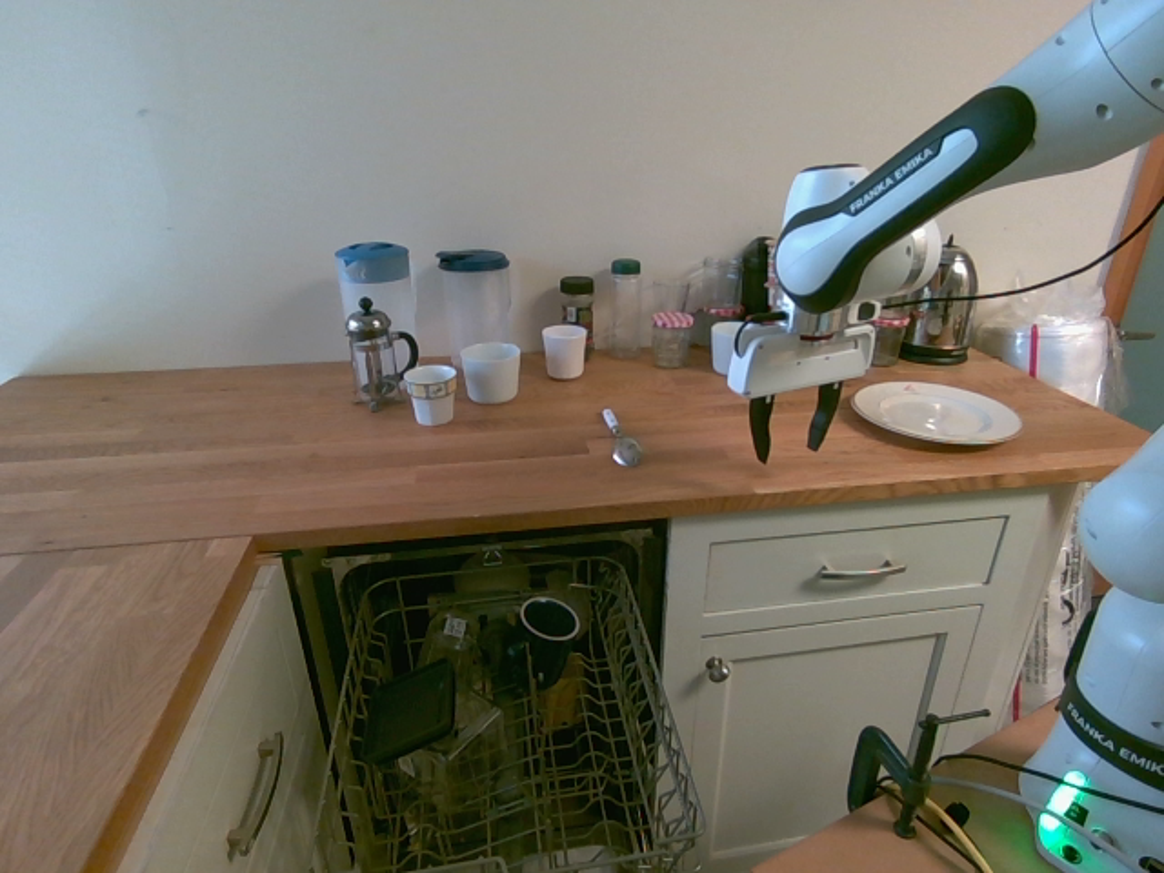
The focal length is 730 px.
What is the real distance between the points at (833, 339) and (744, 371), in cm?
12.7
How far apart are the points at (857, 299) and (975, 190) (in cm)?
14.6
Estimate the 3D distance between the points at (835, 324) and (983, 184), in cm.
26.2
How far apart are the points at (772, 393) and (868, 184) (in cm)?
28.6
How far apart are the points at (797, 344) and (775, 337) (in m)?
0.035
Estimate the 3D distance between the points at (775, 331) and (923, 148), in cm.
28.0
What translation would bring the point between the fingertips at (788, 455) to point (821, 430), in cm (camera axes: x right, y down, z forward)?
4.0, -3.3, -0.5
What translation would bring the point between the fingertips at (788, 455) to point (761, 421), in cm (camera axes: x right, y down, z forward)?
-4.9, -4.3, -5.5
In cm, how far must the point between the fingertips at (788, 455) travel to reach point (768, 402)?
10.1
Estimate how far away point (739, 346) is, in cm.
83.1
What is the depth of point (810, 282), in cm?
68.7
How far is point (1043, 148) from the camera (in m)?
0.547
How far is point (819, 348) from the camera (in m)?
0.869
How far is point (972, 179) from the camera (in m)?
0.570
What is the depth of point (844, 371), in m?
0.898
